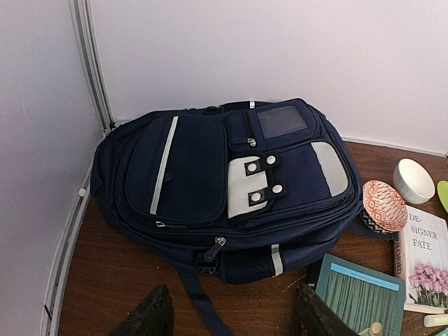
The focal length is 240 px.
How far do I need to slide sideways to line up with the teal book at pixel (366, 297)?
20.5 cm to the right
What depth would a depth sensor at the camera report for the teal book at pixel (366, 297)?
28.3 cm
For the gripper to line up with the teal book at pixel (366, 297), what vertical move in the tool frame is needed?
19.8 cm down
